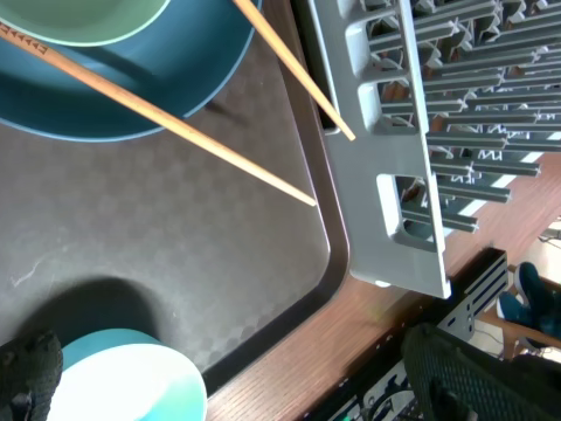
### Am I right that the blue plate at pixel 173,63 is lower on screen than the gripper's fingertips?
No.

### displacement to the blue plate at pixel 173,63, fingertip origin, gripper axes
The fingertips need to go 35 mm to the left, 51 mm up and 182 mm forward.

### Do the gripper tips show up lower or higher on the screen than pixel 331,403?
The gripper tips are higher in the image.

